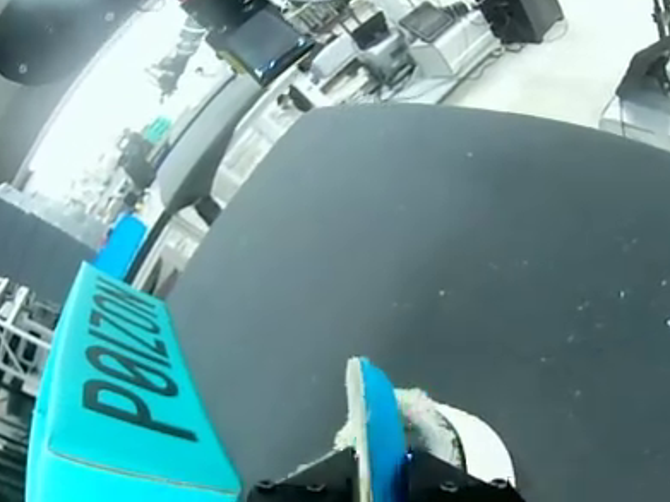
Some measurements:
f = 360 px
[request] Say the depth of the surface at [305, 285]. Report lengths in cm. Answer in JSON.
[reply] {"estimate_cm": 30.3}
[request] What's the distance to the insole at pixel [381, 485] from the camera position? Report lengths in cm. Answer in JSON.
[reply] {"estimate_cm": 8.2}
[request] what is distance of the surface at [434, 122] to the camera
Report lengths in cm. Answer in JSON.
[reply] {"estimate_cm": 31.8}
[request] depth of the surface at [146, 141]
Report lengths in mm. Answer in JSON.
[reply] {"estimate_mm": 4355}
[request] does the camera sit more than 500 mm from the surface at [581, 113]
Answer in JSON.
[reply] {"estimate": true}
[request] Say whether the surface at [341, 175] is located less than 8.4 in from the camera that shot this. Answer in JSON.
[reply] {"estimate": false}
